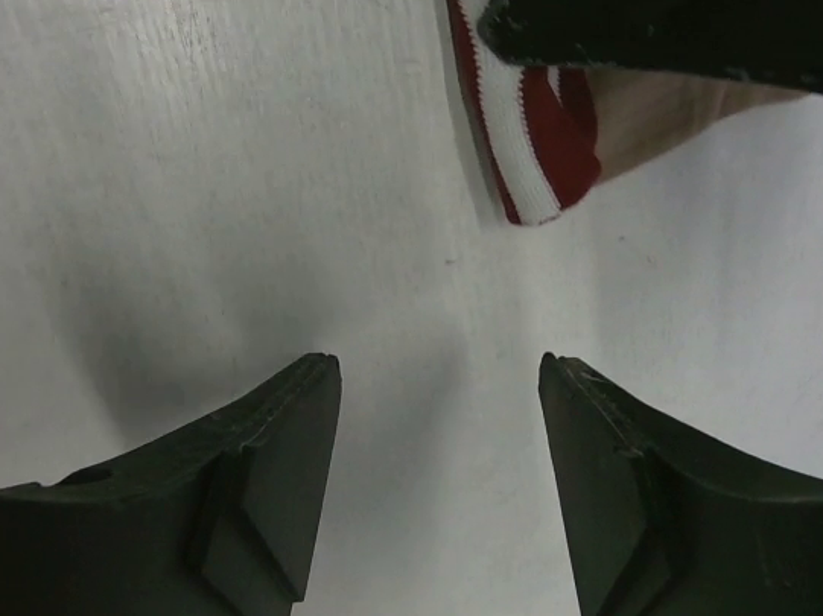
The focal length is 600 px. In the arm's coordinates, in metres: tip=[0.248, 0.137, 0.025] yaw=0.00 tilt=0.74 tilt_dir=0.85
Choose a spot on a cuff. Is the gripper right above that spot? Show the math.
Cuff: pixel (543, 148)
Where the gripper would land: (391, 329)
Offset right in the image ≈ 0.034 m
Offset up in the image ≈ 0.049 m
Image right, in the arm's axes = (cos(yaw), sin(yaw)) = (cos(0.00), sin(0.00)) = (1.000, 0.000)
Image up, in the arm's axes = (-sin(yaw), cos(yaw)) = (0.000, 1.000)
Move = offset right * image right + offset up * image up = 0.034 * (1.000, 0.000) + 0.049 * (0.000, 1.000) = (0.034, 0.049) m
New position = tip + move = (0.248, 0.137) + (0.034, 0.049) = (0.282, 0.186) m
Length of the move = sqrt(0.034^2 + 0.049^2) = 0.060 m
Lined up (within 0.02 m)? 0.060 >= 0.02, so no
